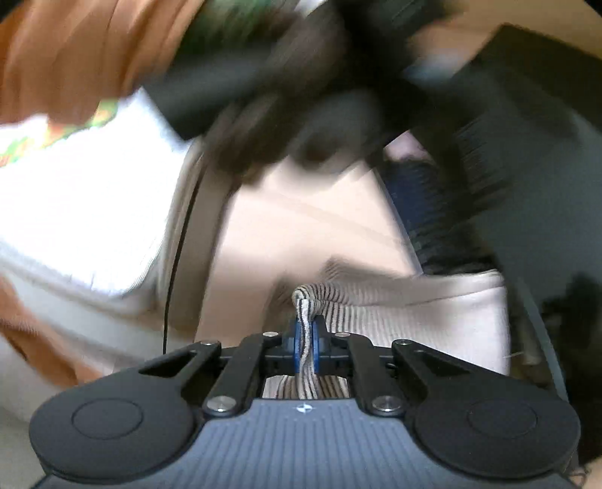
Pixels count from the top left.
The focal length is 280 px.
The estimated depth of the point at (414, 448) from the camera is 0.040 m.
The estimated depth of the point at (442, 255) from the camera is 0.365 m.
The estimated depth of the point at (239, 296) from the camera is 0.228 m.
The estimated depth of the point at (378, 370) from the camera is 0.071 m.
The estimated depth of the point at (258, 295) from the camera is 0.236 m.
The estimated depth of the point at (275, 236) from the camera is 0.298 m.
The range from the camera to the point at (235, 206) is 0.301 m.
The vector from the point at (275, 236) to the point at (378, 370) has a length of 0.238 m.
